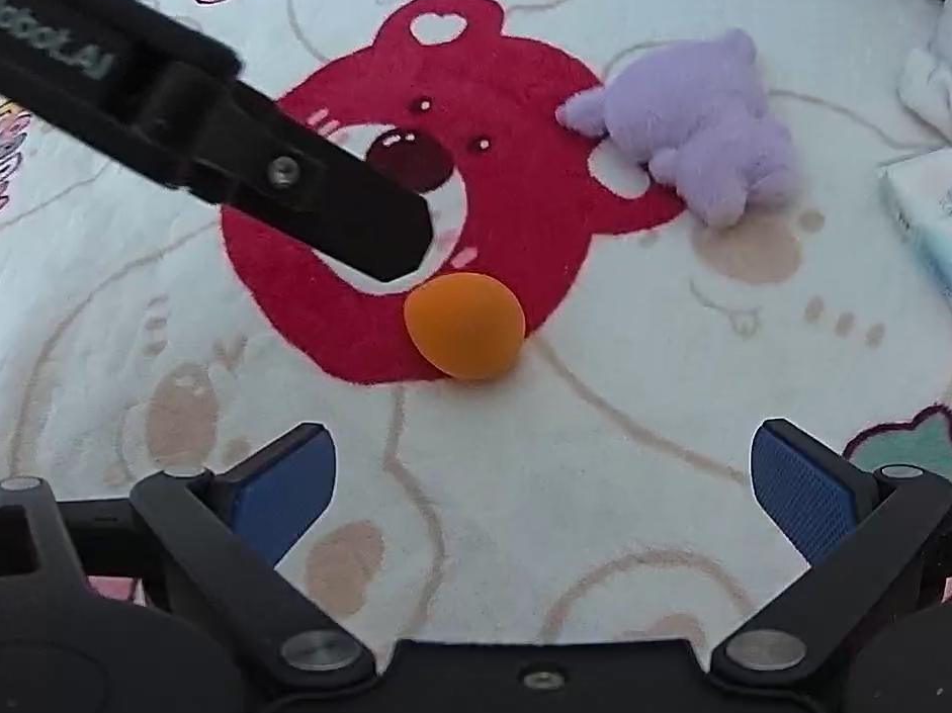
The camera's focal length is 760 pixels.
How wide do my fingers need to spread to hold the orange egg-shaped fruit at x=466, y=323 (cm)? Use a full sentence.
For the orange egg-shaped fruit at x=466, y=323, the width is 4.2 cm.
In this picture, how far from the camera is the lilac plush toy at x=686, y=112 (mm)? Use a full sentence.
The camera sees the lilac plush toy at x=686, y=112 at a depth of 324 mm.
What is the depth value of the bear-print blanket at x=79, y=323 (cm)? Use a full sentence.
From the viewpoint of this photo, the bear-print blanket at x=79, y=323 is 31.3 cm away.
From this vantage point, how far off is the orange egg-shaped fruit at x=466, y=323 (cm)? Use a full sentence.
The distance from the camera to the orange egg-shaped fruit at x=466, y=323 is 27.4 cm.
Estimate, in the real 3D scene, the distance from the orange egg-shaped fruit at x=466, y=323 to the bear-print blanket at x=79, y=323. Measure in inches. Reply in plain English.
Straight-line distance, the orange egg-shaped fruit at x=466, y=323 to the bear-print blanket at x=79, y=323: 7.8 in.
